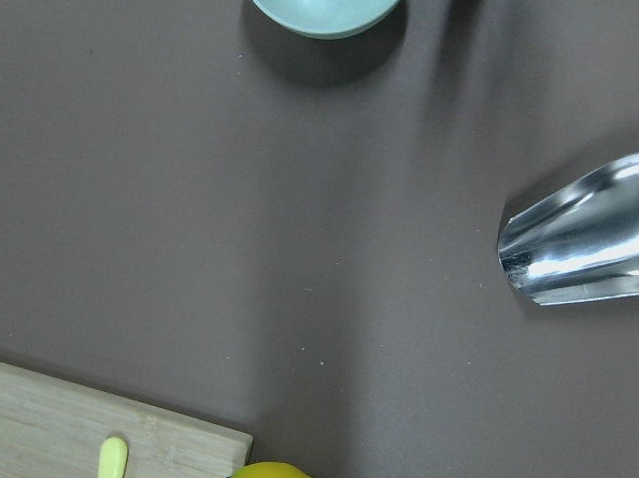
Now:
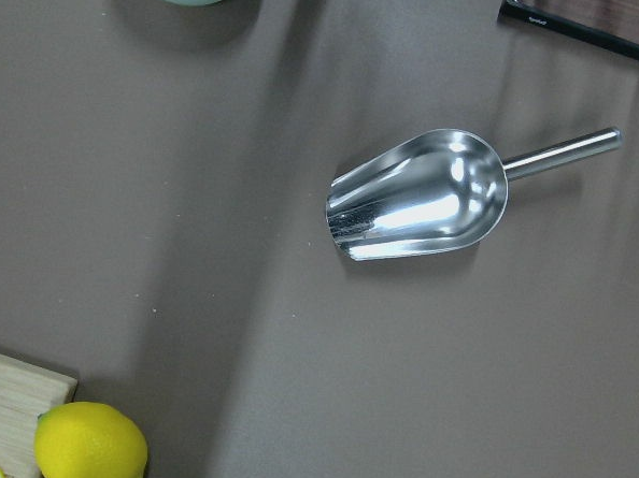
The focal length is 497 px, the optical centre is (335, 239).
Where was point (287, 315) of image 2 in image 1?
[461, 364]
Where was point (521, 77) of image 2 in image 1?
out of view
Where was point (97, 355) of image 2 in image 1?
[268, 410]
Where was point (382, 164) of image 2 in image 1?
[565, 197]
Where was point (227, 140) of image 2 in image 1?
[382, 179]
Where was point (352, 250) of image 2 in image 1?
[533, 295]
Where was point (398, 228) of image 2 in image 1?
[585, 267]
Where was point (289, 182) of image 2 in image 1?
[453, 220]
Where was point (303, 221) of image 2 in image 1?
[472, 262]
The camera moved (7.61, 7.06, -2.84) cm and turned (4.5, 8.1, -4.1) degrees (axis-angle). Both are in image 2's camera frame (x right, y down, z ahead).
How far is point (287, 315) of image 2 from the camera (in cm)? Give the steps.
In image 1: (461, 364)
Lens distortion: small
Without the rotation = (461, 364) rotated by (-4.5, -8.1, 4.1) degrees = (380, 409)
Disparity in y = 409 - 315 = 94 px
Pixels from centre = 409 - 239 = 170 px
Depth = (focal length × move down - pixels from centre × move ahead) / disparity = (497 × 7.06 - 170 × (-2.84)) / 94 = (3508.82 - (-482.8)) / 94 = 3991.62 / 94 = 42.5 cm
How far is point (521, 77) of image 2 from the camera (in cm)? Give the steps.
In image 1: out of view, so can't triangulate
Depth by eye ≈ 44.2 cm
